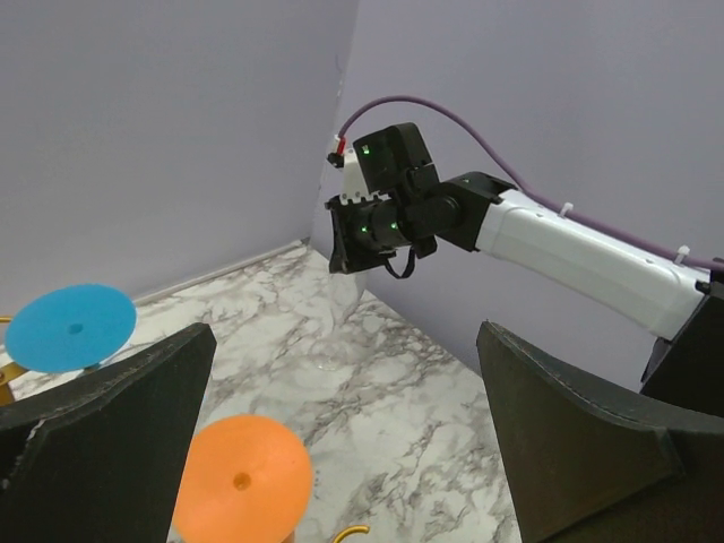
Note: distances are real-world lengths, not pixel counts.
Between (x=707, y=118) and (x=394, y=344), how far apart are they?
584 mm

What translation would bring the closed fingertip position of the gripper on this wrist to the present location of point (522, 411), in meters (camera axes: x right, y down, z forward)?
(0.046, 0.015, -0.039)

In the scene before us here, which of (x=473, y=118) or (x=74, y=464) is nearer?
(x=74, y=464)

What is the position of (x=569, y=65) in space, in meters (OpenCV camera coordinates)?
(0.280, -0.291, 0.603)

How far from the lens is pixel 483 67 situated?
684 millimetres

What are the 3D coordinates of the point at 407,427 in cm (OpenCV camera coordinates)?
(6.8, 24.2, 71.3)

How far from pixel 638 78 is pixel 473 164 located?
0.27m

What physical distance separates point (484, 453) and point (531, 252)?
441 mm

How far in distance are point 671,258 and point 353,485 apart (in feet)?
1.57

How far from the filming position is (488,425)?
2.474ft

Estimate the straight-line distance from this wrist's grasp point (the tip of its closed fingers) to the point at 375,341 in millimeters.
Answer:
711

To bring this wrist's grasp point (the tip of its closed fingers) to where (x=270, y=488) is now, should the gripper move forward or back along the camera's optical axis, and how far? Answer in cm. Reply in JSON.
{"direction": "forward", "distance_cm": 9.1}

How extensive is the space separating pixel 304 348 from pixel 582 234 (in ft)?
1.77

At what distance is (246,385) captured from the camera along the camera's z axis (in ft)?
2.29

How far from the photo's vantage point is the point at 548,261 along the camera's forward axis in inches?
15.30

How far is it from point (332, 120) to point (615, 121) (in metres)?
0.53

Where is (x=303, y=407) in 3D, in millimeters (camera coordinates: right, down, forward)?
(-97, 204, 692)

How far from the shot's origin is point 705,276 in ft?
1.11

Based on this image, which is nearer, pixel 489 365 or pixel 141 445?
pixel 141 445

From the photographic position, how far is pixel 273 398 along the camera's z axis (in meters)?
0.69

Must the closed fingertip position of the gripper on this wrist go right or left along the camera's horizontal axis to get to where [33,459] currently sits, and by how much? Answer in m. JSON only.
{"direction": "left", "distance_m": 0.045}

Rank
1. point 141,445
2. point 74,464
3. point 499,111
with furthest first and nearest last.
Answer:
1. point 499,111
2. point 141,445
3. point 74,464

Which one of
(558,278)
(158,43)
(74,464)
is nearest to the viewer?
(74,464)

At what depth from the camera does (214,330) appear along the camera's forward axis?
2.538 ft

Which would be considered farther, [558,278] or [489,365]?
[558,278]

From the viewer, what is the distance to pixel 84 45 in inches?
20.21

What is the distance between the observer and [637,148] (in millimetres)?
586
